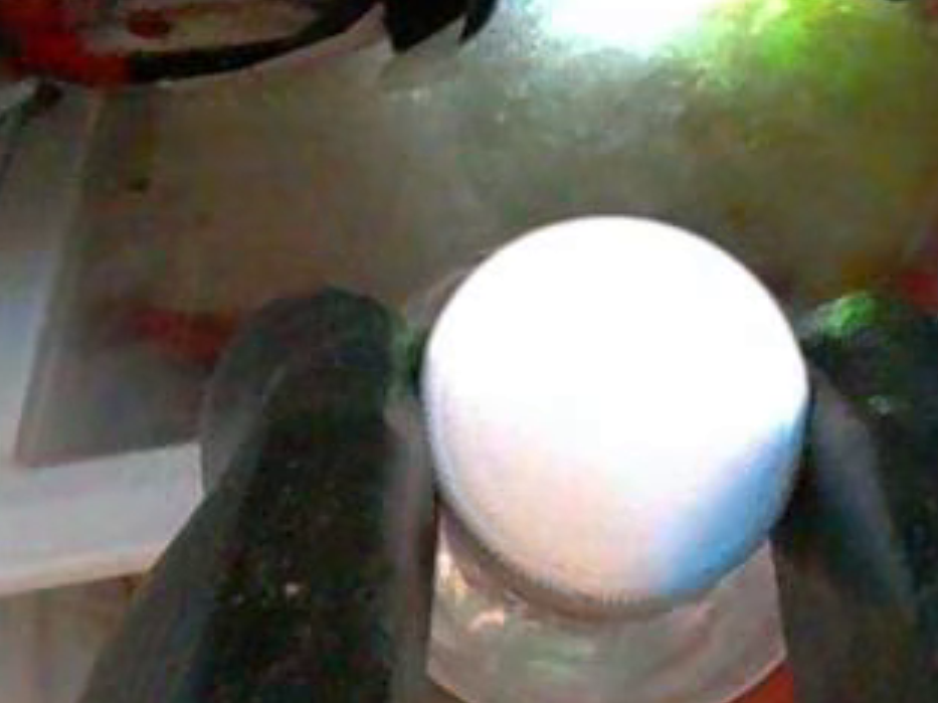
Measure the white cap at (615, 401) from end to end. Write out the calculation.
Real size ≈ 2.9 cm
Opposite edges: (615, 218), (615, 610)
Apparent size = 610 − 218 = 392 px
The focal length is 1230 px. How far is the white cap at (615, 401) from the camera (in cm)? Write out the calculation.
Distance = focal length × real size / apparent size = 1230 × 2.9 / 392 = 9.1 cm
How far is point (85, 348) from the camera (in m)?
0.39
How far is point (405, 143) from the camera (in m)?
0.48
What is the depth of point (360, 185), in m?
0.47
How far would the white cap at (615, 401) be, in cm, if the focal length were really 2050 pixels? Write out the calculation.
Distance = focal length × real size / apparent size = 2050 × 2.9 / 392 = 15.2 cm
